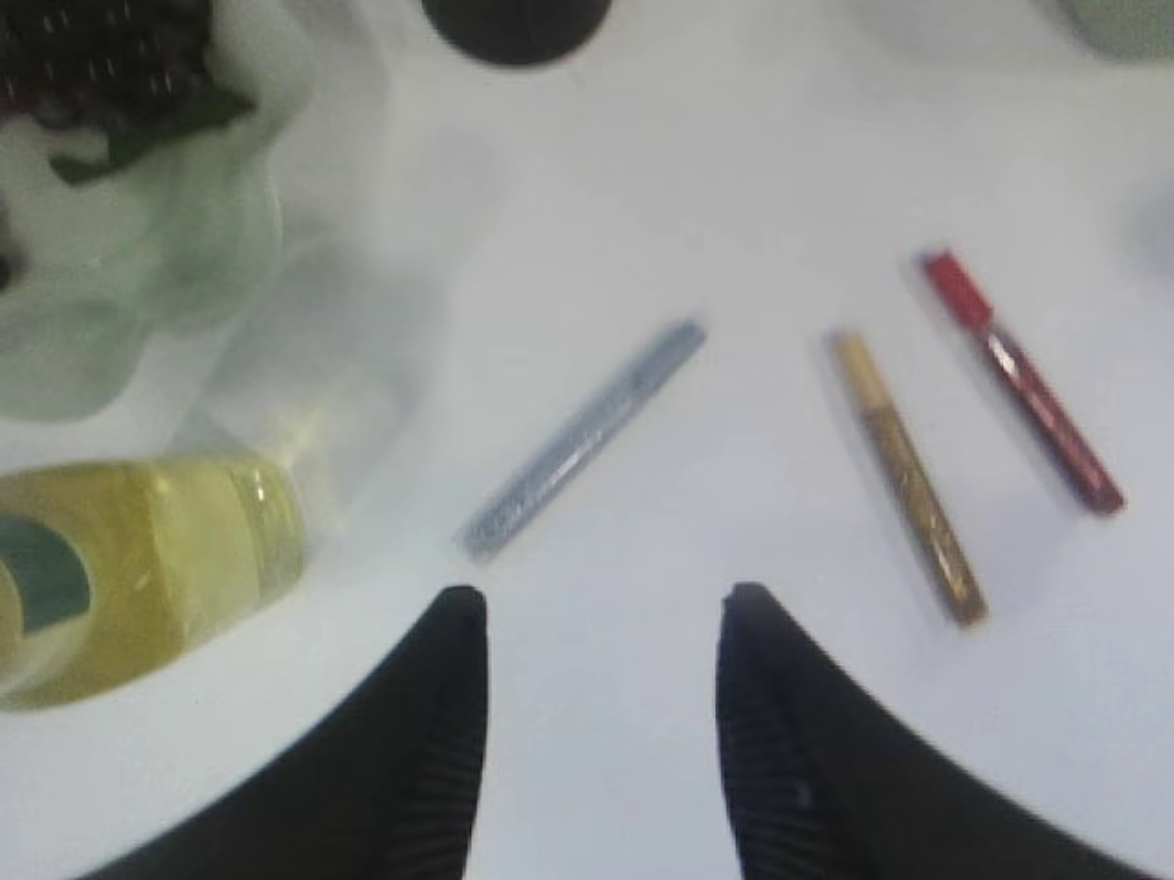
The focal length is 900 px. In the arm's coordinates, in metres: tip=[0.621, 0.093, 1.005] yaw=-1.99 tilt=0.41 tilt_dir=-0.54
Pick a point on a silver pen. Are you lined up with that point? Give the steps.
Silver pen: at (584, 439)
Spot straight below the gripper: (564, 510)
Offset right in the image ≈ 0.007 m
Offset up in the image ≈ 0.028 m
Image right, in the arm's axes = (cos(yaw), sin(yaw)) = (cos(-1.99), sin(-1.99)) = (-0.407, -0.913)
Image up, in the arm's axes = (-sin(yaw), cos(yaw)) = (0.913, -0.407)
Move = offset right × image right + offset up × image up = 0.007 × (-0.407, -0.913) + 0.028 × (0.913, -0.407) = (0.023, -0.018) m
New position = tip + move = (0.621, 0.093) + (0.023, -0.018) = (0.644, 0.075) m
Distance to move = √(0.023² + (-0.018)²) = 0.029 m
Lined up (within 0.02 m)? 0.029 ≥ 0.02, so no
